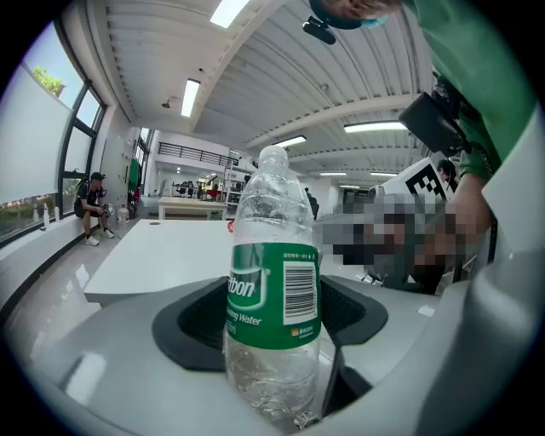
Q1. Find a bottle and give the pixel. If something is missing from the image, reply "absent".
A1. <272, 289>

